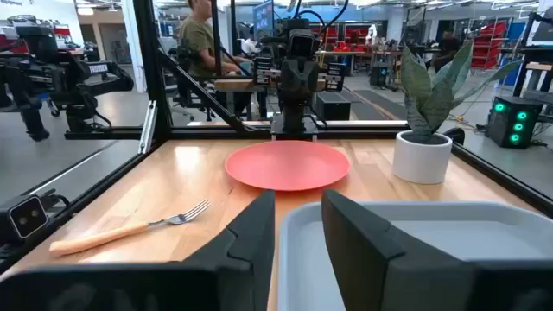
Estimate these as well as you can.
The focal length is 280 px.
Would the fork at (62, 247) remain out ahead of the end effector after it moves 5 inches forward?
yes
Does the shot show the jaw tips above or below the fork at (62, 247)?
above
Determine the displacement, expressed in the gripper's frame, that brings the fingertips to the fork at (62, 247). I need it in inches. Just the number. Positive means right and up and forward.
-10.8, -6.6, 6.9
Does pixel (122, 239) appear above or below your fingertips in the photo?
below
